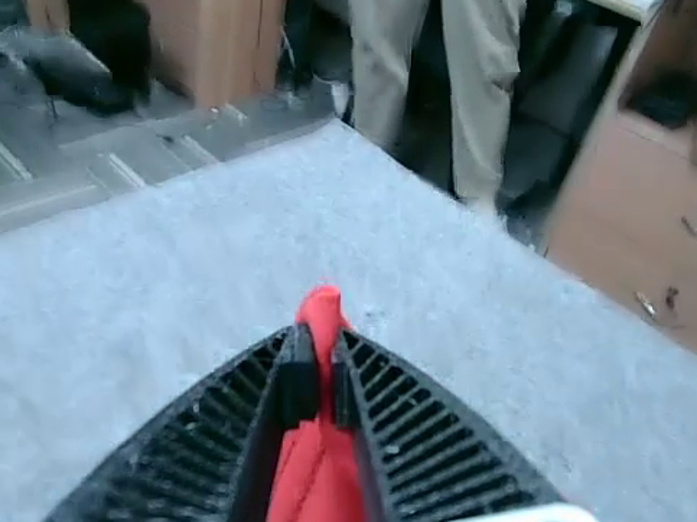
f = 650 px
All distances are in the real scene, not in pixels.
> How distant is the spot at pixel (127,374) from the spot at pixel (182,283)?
~3.3 inches.
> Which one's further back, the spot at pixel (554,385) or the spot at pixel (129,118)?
The spot at pixel (129,118).
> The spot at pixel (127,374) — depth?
~16.9 inches.
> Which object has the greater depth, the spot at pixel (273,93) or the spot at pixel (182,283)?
The spot at pixel (273,93).
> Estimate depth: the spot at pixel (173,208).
~21.4 inches.
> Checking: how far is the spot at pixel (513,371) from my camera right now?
~17.8 inches.
